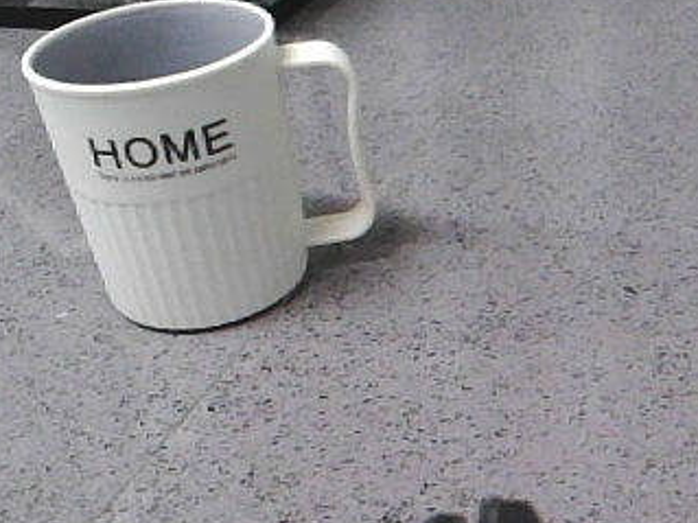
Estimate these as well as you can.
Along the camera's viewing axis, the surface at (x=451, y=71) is 552 mm out.
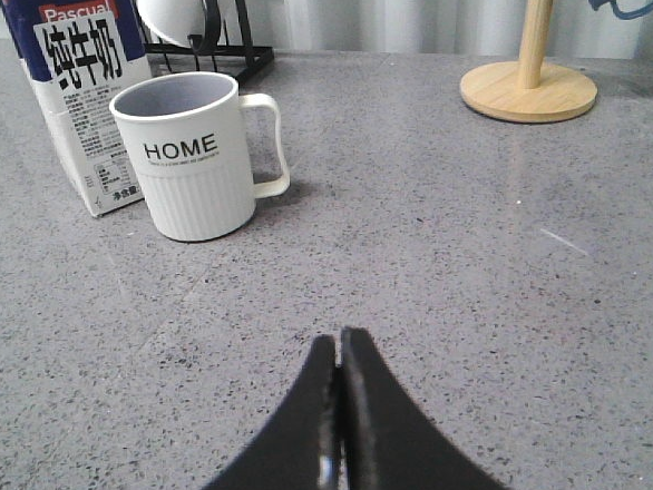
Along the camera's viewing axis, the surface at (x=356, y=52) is 685 mm out.
